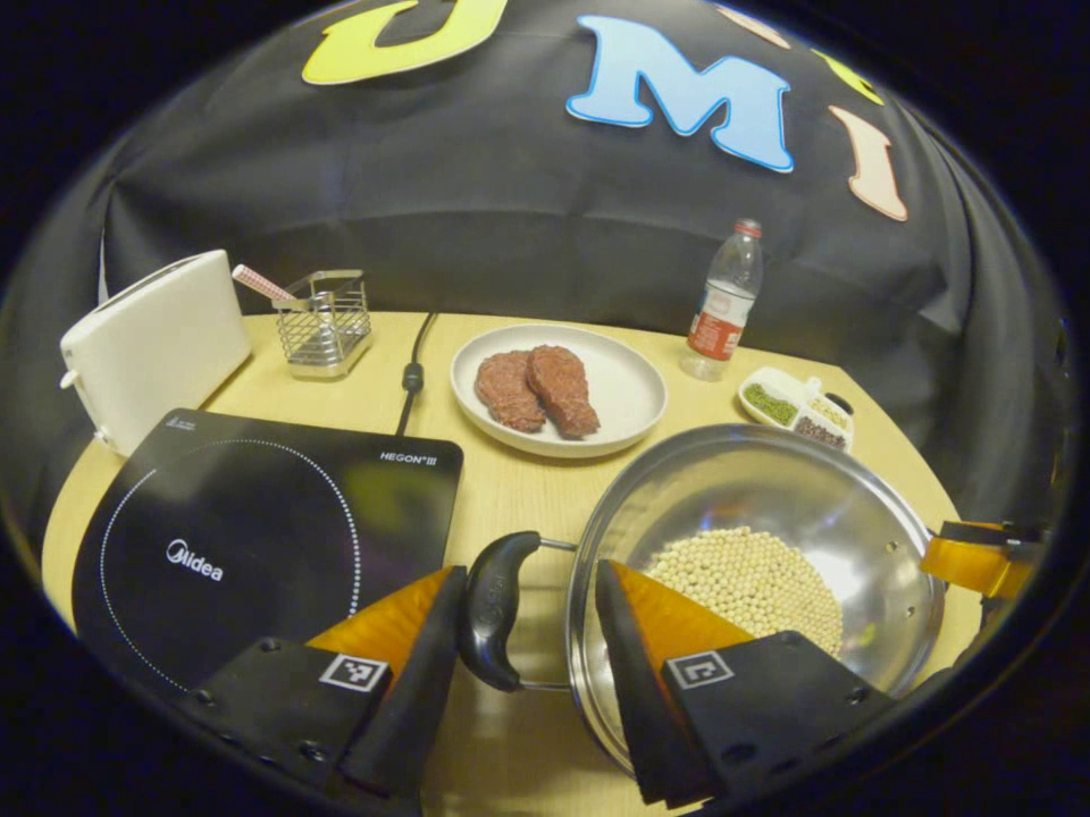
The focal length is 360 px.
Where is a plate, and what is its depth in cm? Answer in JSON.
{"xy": [623, 381], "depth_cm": 38.9}
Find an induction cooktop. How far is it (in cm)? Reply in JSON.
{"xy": [270, 523], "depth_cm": 15.8}
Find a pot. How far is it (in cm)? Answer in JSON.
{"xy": [724, 474], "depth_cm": 22.3}
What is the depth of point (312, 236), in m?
0.408
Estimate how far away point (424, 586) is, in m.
0.125
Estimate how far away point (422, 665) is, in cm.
7.5
